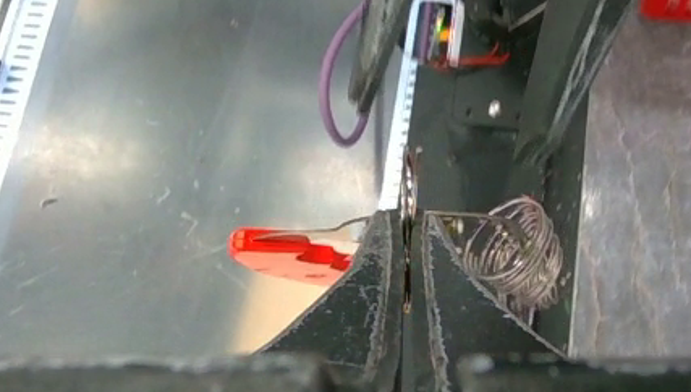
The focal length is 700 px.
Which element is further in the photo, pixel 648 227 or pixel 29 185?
pixel 29 185

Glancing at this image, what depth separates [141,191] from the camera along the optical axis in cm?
61.0

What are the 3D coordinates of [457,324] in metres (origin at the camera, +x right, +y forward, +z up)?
(0.014, 0.088, -0.016)

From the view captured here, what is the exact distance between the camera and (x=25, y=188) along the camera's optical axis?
63.5 centimetres

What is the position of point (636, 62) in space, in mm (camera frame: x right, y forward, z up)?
(237, 540, 108)

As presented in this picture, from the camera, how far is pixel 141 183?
2.007 feet

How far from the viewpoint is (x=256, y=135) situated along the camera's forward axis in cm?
59.9

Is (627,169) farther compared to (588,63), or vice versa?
(627,169)

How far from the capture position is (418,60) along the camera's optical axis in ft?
1.899

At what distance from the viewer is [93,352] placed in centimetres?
58.9

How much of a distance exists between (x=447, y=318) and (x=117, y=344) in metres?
0.541

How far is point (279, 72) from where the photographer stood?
0.607 metres

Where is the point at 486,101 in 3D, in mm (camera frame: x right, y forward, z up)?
(115, 555, 77)

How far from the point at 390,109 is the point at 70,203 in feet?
0.938

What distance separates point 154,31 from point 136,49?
2.3 centimetres

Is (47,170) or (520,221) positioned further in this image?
(47,170)

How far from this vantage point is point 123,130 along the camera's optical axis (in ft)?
2.058

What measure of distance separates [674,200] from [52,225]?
510mm

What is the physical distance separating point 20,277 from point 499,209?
15.81 inches

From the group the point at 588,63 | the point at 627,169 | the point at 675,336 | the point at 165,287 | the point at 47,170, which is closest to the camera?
the point at 588,63

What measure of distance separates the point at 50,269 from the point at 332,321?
577mm

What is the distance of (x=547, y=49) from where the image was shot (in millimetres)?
142

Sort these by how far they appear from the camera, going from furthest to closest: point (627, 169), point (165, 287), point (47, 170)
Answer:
1. point (47, 170)
2. point (165, 287)
3. point (627, 169)
